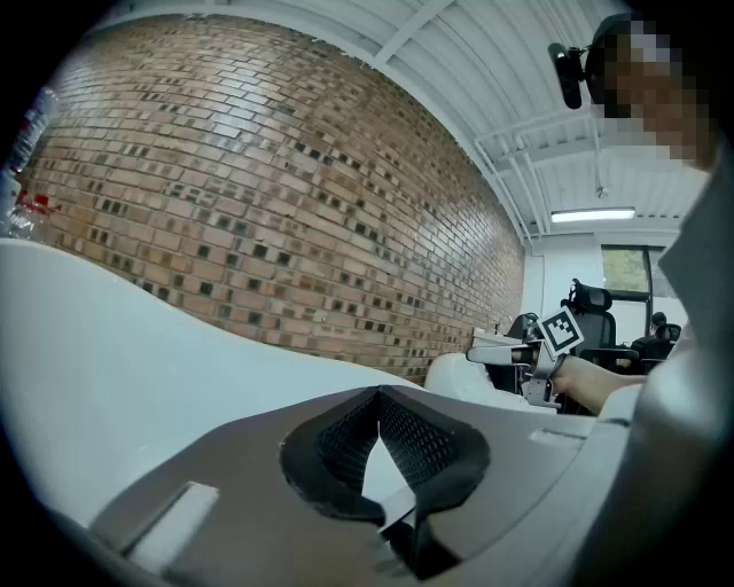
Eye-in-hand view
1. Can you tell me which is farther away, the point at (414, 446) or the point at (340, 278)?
the point at (340, 278)
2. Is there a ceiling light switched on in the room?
Yes, a long ceiling light is lit.
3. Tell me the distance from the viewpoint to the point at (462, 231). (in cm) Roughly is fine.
approximately 121 cm
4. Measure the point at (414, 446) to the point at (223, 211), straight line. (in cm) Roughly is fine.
approximately 74 cm
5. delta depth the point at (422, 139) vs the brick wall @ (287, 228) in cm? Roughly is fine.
approximately 35 cm
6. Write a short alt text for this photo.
Fisheye gripper view of a workspace
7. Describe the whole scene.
A fisheye camera looks past dark, textured gripper fingers over a white surface, with a brick wall rising behind it. On the right, a person with a device on their head has an arm reaching toward a device with a black-and-white square marker. Behind them are black office chairs, a window and a white ceiling with a lit lamp.
